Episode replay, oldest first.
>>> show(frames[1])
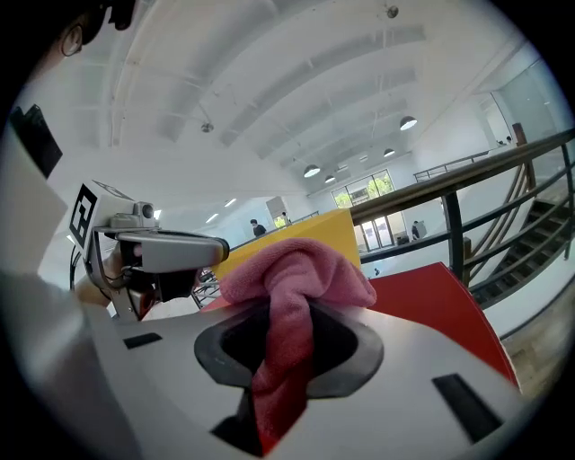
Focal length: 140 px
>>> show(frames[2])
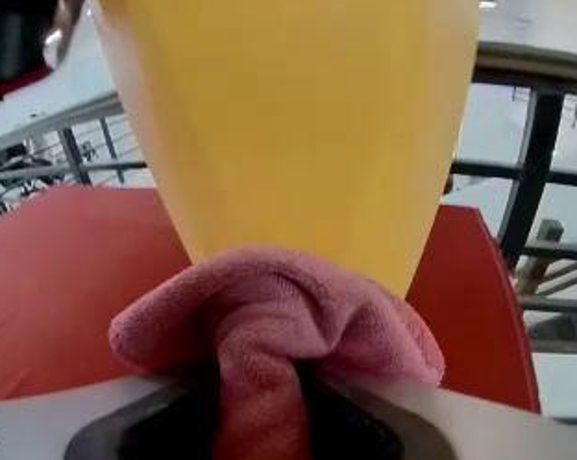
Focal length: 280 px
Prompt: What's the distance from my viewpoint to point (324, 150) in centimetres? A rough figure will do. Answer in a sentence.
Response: Point (324, 150) has a depth from the camera of 7 cm.

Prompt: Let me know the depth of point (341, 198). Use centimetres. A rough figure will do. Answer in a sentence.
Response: The scene depth at point (341, 198) is 8 cm.

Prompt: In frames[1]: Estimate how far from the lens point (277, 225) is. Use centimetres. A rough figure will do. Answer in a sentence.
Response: The camera is separated from point (277, 225) by 522 cm.

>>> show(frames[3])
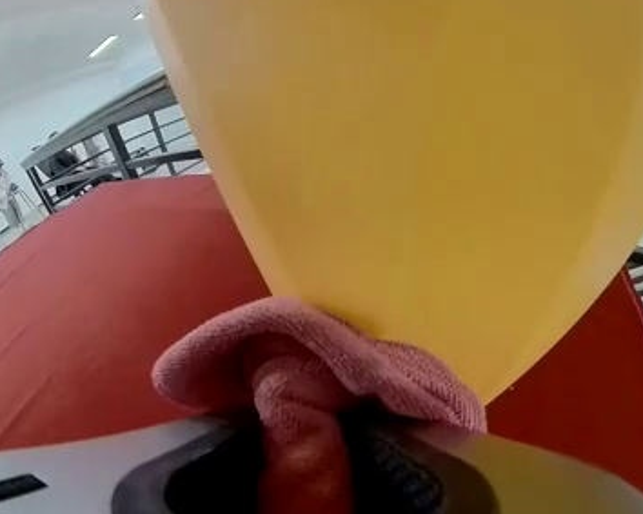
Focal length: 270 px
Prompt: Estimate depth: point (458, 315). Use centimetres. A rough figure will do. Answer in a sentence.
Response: From the look of it, point (458, 315) is 7 cm from the camera.

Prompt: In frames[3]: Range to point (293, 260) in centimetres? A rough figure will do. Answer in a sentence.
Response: Seen from the camera, point (293, 260) lies at a depth of 7 cm.

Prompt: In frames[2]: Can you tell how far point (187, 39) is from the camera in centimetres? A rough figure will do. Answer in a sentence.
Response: The camera sees point (187, 39) at a depth of 6 cm.

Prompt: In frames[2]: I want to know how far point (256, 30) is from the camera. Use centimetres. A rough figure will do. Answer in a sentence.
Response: The distance between the camera and point (256, 30) comes out to 6 cm.

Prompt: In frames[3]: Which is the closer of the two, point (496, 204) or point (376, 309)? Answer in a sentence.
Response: When point (496, 204) and point (376, 309) are compared by distance to the camera, the closer is point (496, 204).

